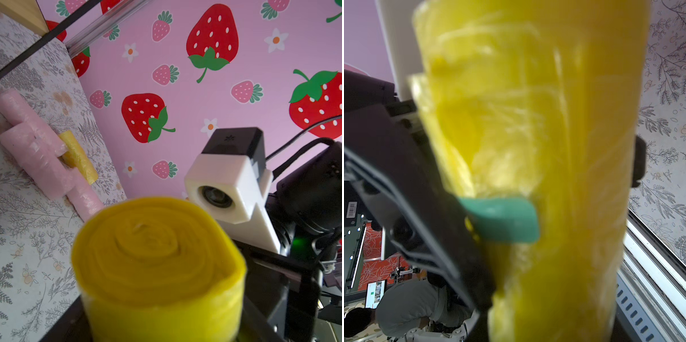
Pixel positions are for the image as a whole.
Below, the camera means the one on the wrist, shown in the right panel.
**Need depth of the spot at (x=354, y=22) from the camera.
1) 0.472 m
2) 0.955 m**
1

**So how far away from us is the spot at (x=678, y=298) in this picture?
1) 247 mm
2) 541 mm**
1

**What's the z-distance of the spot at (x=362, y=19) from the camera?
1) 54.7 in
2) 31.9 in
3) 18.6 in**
3

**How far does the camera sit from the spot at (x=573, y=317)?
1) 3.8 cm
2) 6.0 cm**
2

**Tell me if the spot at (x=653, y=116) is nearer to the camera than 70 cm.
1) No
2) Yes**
2

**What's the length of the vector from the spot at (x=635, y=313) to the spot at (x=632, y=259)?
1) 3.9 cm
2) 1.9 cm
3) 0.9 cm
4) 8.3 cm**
4

